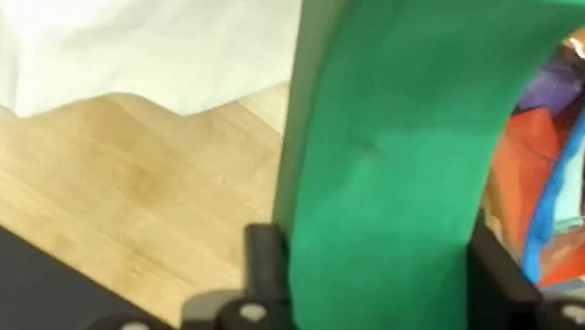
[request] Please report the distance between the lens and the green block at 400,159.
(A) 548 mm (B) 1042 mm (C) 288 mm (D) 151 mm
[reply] (D)
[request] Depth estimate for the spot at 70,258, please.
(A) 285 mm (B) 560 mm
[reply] (B)
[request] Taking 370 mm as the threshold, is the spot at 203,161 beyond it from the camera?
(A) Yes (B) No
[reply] (A)
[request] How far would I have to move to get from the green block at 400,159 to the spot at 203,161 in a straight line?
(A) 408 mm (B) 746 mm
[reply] (A)
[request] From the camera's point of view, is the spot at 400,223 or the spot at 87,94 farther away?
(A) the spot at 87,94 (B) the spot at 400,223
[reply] (A)
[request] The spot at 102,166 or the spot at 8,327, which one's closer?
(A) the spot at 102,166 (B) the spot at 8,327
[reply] (A)
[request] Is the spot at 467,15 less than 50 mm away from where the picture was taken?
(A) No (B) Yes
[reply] (A)
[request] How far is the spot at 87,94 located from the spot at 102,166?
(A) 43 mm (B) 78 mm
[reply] (B)
